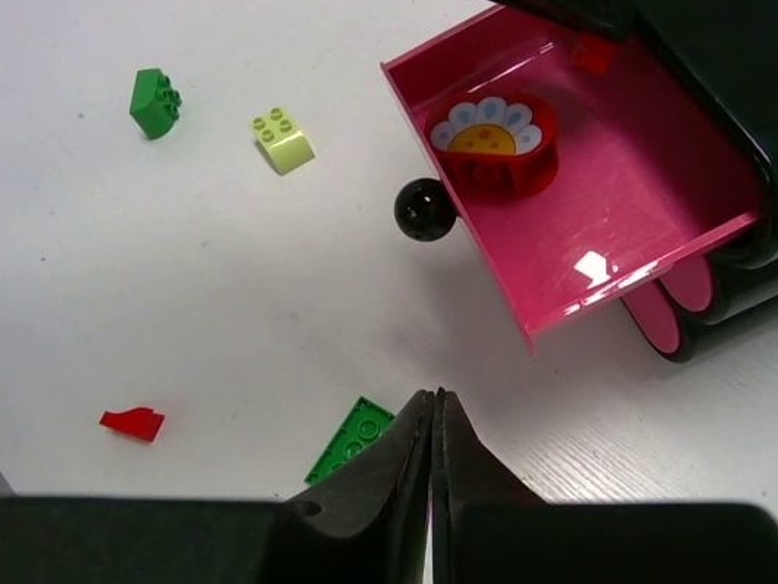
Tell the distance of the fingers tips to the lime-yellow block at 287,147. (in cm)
approximately 37.3 cm
